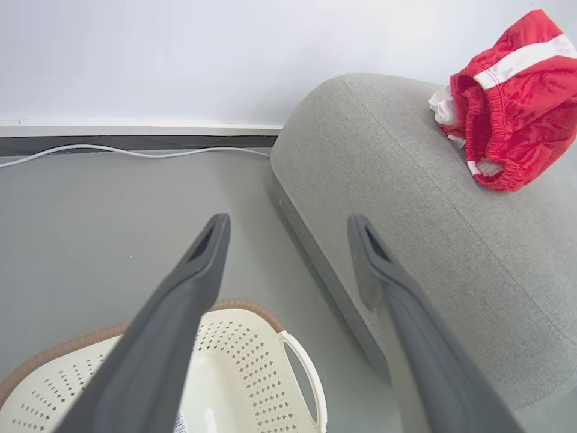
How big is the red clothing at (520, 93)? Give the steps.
Physical size ≈ 15.1 cm
Endpoints: (483, 51), (568, 147)
Apparent size = sqrt((568 - 483)^2 + (147 - 51)^2) = 128 px
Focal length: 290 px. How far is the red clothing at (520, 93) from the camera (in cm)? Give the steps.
Depth = focal length * physical size / apparent size = 290 * 15.1 / 128 = 34.2 cm
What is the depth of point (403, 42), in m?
0.625
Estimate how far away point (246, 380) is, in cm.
37.3
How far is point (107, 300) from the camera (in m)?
0.374
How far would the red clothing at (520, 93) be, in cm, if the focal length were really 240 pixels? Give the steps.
Depth = focal length * physical size / apparent size = 240 * 15.1 / 128 = 28.3 cm
